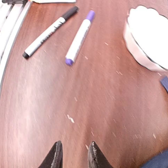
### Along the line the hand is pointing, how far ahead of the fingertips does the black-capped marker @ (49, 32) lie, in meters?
0.150

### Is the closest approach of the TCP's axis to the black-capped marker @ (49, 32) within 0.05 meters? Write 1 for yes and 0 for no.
0

